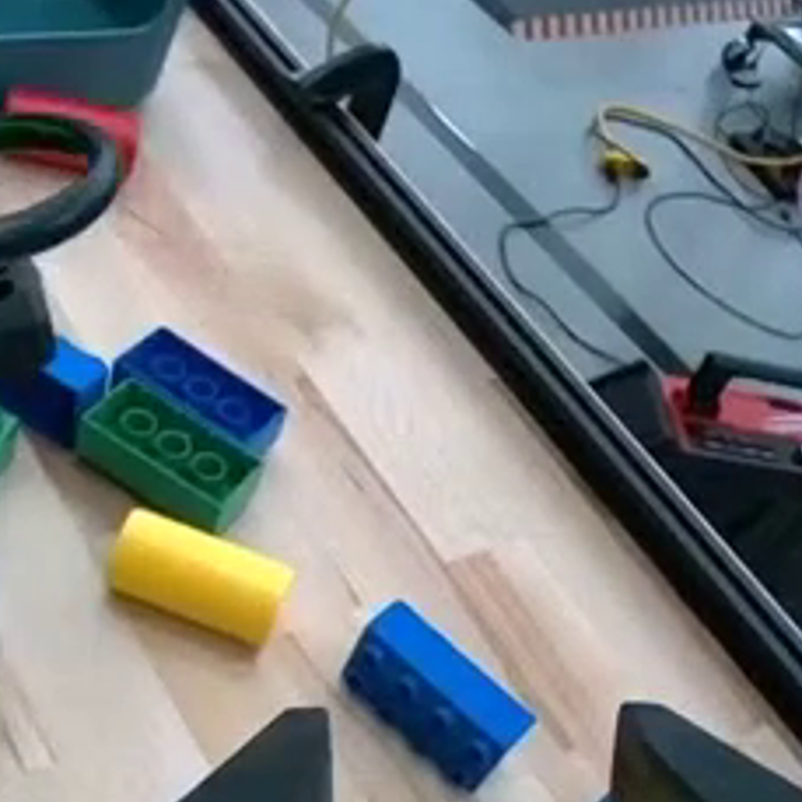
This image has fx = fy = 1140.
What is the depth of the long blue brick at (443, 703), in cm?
38.2
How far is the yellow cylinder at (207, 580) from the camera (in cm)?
39.1
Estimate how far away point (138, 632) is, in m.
0.399
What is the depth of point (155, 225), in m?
0.545
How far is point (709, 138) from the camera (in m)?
3.028
